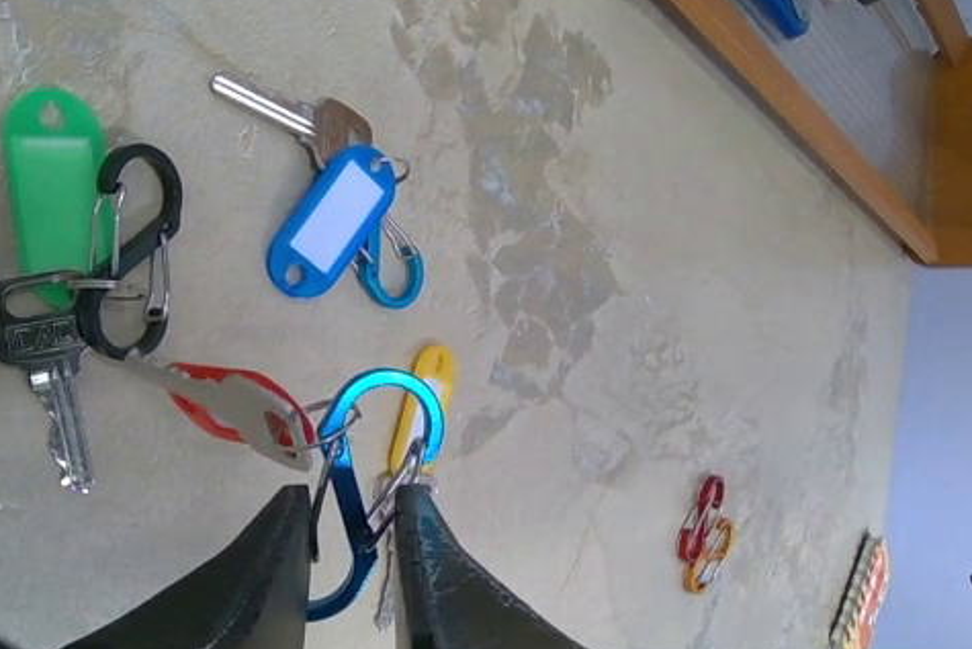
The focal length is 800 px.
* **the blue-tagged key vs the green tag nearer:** The green tag.
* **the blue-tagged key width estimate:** 2.2 cm.
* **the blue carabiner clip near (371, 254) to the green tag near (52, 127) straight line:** 9.7 cm.
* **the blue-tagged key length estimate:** 4.8 cm.
